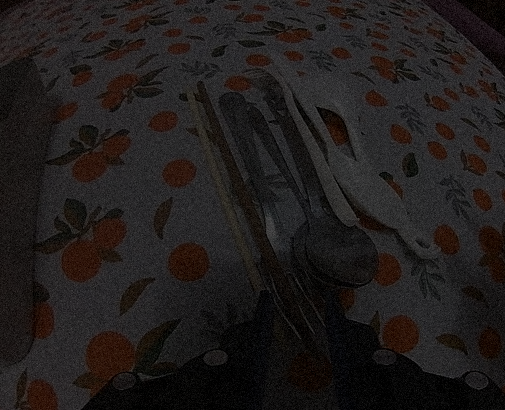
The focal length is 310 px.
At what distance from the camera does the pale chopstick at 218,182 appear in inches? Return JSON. {"answer_in": 7.0}
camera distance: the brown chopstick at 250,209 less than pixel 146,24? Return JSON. {"answer": true}
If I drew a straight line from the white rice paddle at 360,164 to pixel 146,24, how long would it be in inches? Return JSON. {"answer_in": 11.1}
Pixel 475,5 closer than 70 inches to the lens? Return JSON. {"answer": true}
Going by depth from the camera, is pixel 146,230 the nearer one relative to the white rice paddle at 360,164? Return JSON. {"answer": true}
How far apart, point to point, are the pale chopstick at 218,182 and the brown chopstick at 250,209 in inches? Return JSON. {"answer_in": 1.0}
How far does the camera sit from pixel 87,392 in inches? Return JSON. {"answer_in": 4.4}
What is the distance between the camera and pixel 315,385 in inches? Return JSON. {"answer_in": 4.8}
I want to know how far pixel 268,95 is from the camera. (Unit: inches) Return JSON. {"answer_in": 8.7}
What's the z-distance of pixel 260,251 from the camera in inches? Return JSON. {"answer_in": 6.2}
